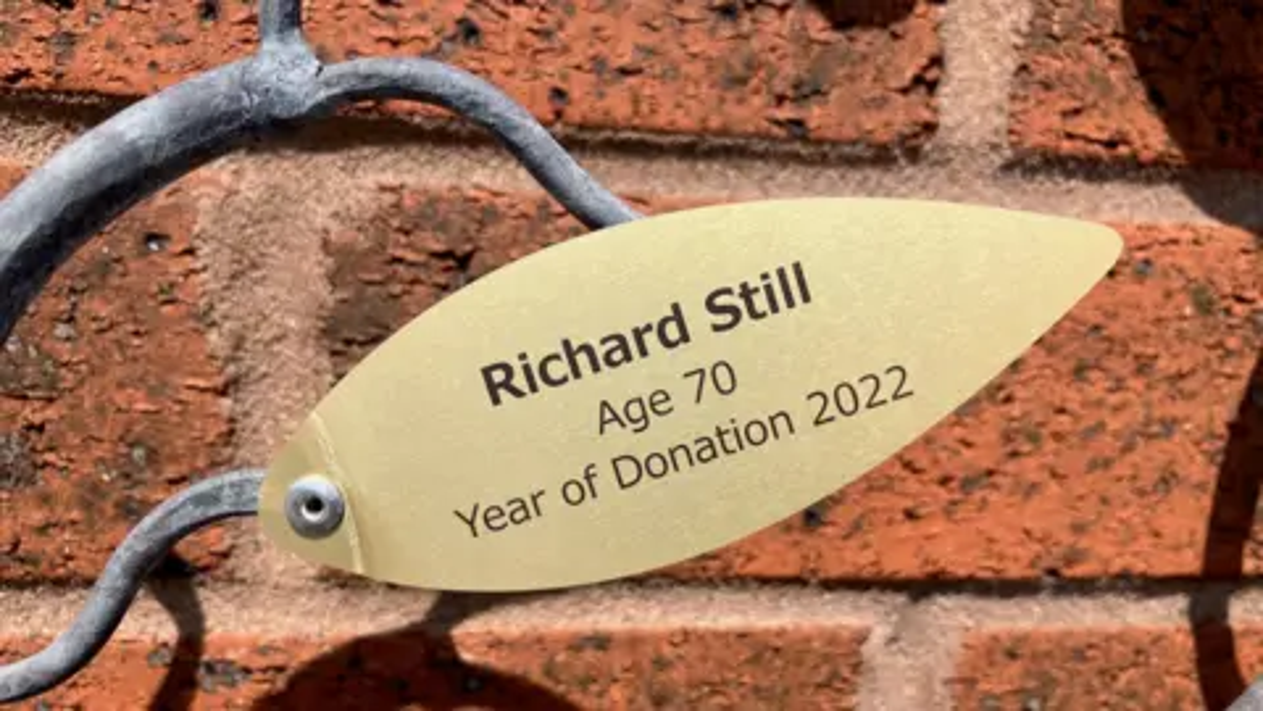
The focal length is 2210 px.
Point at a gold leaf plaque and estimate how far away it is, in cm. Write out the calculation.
Position in the image: (672, 388)
Edge pixels: (261, 514), (1114, 238)
Size in the image = √((1114 - 261)² + (514 - 238)²) = 897 px
Actual size ≈ 13.4 cm
Distance = focal length × actual size / size in the image = 2210 × 13.4 / 897 = 33.0 cm
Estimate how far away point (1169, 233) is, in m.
0.456
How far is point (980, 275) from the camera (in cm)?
32.8
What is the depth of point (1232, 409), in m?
0.464
